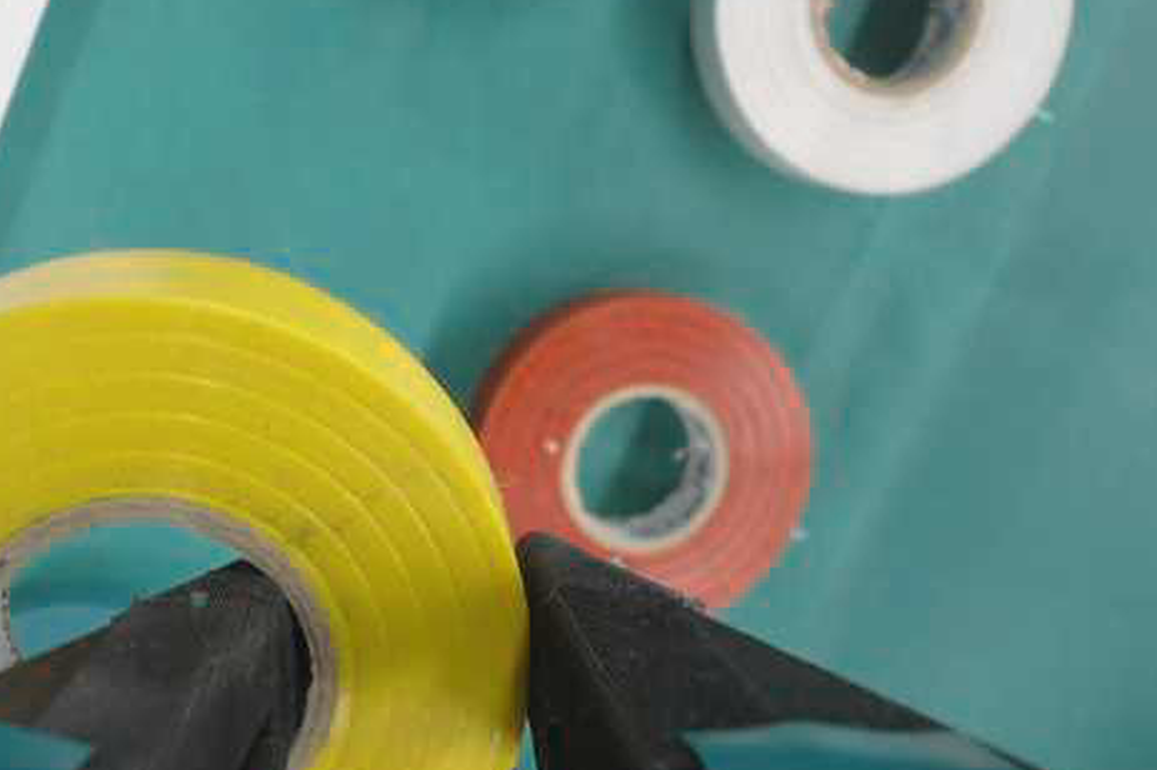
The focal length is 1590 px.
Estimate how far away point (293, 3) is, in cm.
32.9
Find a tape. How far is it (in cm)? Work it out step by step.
Position in the image: (913, 128)
Opposite edges: (698, 61), (1060, 61)
Size in the image = 1060 - 698 = 362 px
Actual size ≈ 7.6 cm
Depth = focal length * actual size / size in the image = 1590 * 7.6 / 362 = 33.4 cm
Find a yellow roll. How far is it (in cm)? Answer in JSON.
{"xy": [201, 391], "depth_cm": 13.8}
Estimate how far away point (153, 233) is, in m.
0.34
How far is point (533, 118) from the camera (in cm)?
34.0
